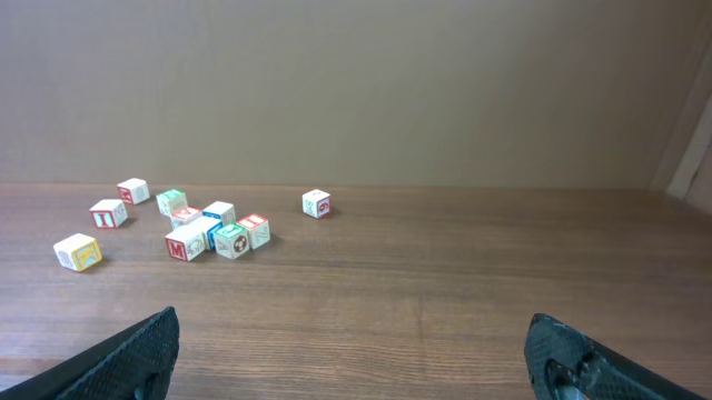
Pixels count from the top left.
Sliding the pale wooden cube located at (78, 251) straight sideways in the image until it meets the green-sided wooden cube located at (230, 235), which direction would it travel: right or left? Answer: Right
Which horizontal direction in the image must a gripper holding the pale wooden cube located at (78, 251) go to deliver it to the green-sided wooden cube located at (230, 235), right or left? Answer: Right
